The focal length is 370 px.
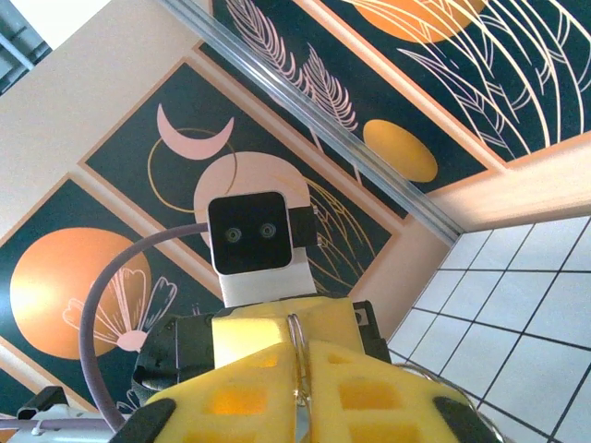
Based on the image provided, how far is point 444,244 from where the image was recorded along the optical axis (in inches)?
33.45

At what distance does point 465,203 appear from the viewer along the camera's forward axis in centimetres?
73.9

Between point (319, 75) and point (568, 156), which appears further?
point (319, 75)

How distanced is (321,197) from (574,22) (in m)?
0.53

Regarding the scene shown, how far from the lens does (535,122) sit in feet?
1.56

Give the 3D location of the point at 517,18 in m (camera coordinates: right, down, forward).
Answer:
(0.238, -0.221, 0.386)

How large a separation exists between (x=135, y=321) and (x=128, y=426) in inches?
29.83

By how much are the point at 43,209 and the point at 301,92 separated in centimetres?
58.7

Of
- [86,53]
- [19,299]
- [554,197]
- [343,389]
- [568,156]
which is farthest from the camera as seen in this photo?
[86,53]

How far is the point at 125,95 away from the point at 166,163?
172 mm

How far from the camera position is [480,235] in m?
0.72

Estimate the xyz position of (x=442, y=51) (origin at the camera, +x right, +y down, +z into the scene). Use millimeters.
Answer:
(196, -231, 480)

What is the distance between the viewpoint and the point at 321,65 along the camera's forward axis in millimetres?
679

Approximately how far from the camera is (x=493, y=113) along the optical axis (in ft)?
1.67

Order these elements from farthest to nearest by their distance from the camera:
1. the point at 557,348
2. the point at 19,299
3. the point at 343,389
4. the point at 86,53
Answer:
the point at 86,53 → the point at 19,299 → the point at 557,348 → the point at 343,389

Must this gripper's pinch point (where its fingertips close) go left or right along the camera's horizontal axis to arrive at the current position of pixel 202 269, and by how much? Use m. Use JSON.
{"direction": "left", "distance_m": 0.196}

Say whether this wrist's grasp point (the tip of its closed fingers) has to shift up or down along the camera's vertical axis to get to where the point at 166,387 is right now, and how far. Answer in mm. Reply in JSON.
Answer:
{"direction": "down", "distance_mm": 69}

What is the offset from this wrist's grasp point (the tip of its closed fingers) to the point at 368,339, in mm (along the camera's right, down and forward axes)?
(36, 24, 94)

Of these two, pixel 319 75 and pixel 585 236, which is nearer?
pixel 585 236

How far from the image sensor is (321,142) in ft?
2.74

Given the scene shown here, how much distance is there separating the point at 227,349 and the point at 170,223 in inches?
27.37

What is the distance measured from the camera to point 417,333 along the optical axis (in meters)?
0.67

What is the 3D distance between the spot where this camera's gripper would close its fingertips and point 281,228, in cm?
10.7

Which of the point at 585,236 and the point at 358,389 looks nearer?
the point at 358,389

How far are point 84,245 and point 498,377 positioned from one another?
2.462ft

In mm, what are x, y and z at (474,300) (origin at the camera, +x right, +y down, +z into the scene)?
(296, 124, 599)

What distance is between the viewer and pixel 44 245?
71.9cm
